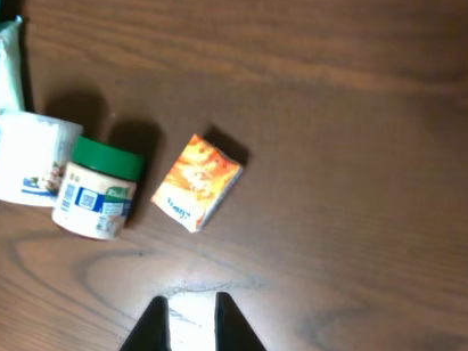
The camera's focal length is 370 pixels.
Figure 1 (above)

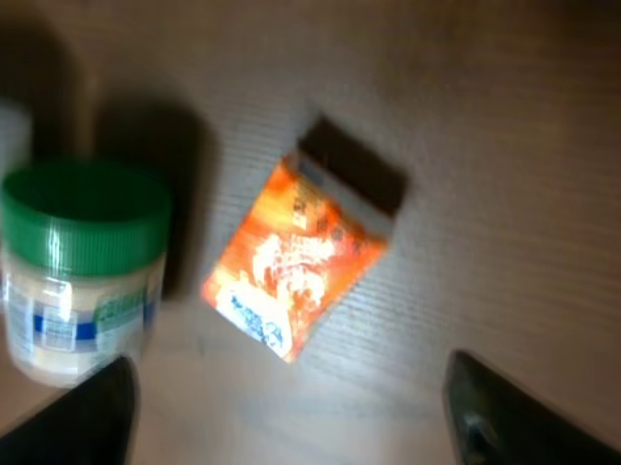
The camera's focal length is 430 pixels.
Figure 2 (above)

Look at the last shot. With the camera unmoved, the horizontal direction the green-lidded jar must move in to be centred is right.
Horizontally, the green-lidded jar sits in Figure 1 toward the left.
